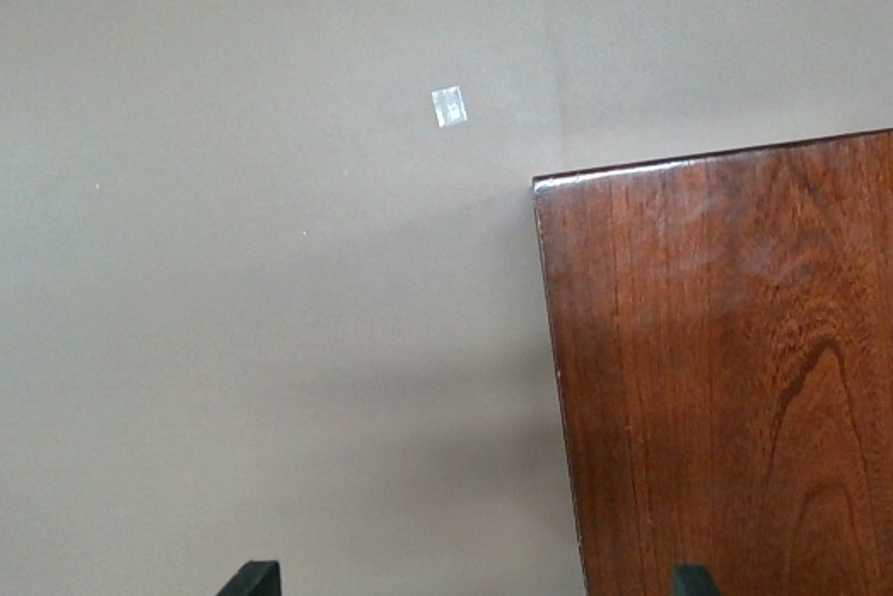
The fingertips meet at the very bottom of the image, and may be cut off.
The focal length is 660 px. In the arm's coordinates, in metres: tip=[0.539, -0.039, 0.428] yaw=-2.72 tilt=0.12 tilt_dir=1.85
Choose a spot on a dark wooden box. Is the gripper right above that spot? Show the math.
Dark wooden box: at (769, 409)
Going straight down, the gripper lands at: (515, 298)
Offset right in the image ~ 0.153 m
Offset up in the image ~ -0.035 m
Image right, in the arm's axes = (cos(yaw), sin(yaw)) = (cos(-2.72), sin(-2.72)) = (-0.912, -0.409)
Image up, in the arm's axes = (-sin(yaw), cos(yaw)) = (0.409, -0.912)
Move = offset right * image right + offset up * image up = 0.153 * (-0.912, -0.409) + (-0.035) * (0.409, -0.912) = (-0.154, -0.031) m
Goal = tip + move = (0.539, -0.039) + (-0.154, -0.031) = (0.385, -0.070) m
Length of the move = sqrt((-0.154)**2 + (-0.031)**2) = 0.157 m
Lined up (within 0.02 m)? 0.157 >= 0.02, so no
